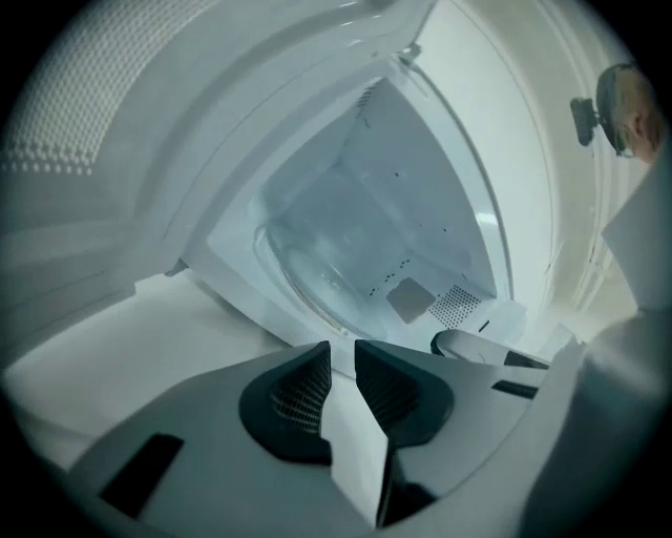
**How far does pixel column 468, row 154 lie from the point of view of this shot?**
0.095 m.

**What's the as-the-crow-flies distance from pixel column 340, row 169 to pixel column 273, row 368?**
0.319 m.

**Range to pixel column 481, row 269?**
0.166 m.

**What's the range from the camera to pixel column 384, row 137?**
0.135 m.

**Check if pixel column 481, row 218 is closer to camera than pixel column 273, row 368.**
No.

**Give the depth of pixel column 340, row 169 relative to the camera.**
0.278 m.

